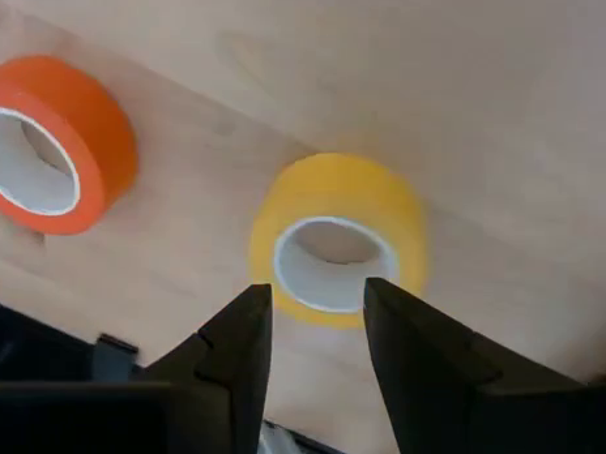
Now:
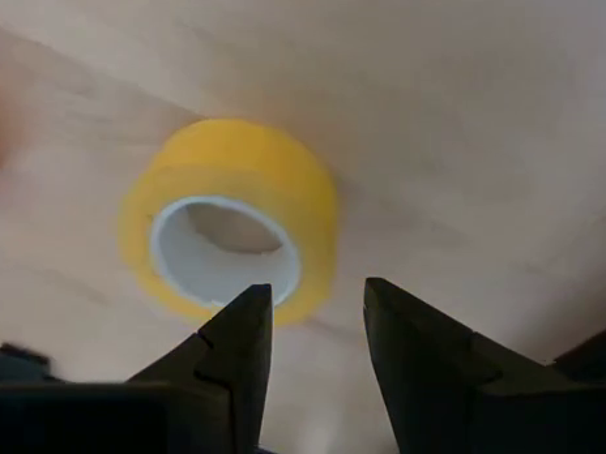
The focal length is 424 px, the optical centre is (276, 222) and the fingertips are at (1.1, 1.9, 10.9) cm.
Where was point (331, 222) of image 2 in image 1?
[422, 238]
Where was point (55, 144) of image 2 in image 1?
[192, 170]
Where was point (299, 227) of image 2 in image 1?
[398, 243]
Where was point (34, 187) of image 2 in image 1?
[170, 206]
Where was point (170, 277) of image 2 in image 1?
[286, 285]
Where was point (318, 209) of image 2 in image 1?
[411, 227]
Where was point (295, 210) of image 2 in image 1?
[394, 228]
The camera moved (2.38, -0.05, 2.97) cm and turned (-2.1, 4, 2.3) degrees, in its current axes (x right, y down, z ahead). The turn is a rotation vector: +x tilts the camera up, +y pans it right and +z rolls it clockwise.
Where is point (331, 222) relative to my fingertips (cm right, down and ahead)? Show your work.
Same point in image 1: (422, 238)
Lens distortion: small
Corrected for the turn = (422, 238) rotated by (2.1, -4, -2.3) degrees = (390, 217)
Parallax in x = 390 - 331 = 59 px
Pixels from centre = 390 - 276 = 114 px
Depth = (focal length * move right - pixels from centre * move ahead) / parallax = (424 * 2.38 - 114 * 2.97) / 59 = (1009.12 - 338.58) / 59 = 670.54 / 59 = 11.4 cm
Right of the camera = (x - centre x) * depth / focal length = (331 - 276) * 11.4 / 424 = 1.5 cm
Down from the camera = (y - centre y) * depth / focal length = (222 - 222) * 11.4 / 424 = 0.0 cm
From the fingertips = (right, down, depth) - fingertips = (1.5, 0.0, 11.4) - (1.1, 1.9, 10.9) = (0.4, -1.9, 0.5) cm
Would the fingertips close on that exact spot? maybe
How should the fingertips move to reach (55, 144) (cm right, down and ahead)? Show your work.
Same point in image 1: (192, 170)
Lens distortion: small
Corrected for the turn = (192, 170) rotated by (2.1, -4, -2.3) degrees = (158, 157)
Parallax in x = 158 - 55 = 103 px
Pixels from centre = 158 - 276 = -118 px
Depth = (focal length * move right - pixels from centre * move ahead) / parallax = (424 * 2.38 - (-118) * 2.97) / 103 = (1009.12 - (-350.46)) / 103 = 1359.58 / 103 = 13.2 cm
Right of the camera = (x - centre x) * depth / focal length = (55 - 276) * 13.2 / 424 = -6.9 cm
Down from the camera = (y - centre y) * depth / focal length = (144 - 222) * 13.2 / 424 = -2.4 cm
From the fingertips = (right, down, depth) - fingertips = (-6.9, -2.4, 13.2) - (1.1, 1.9, 10.9) = (-8.0, -4.3, 2.3) cm
Would the fingertips close on that exact spot? no
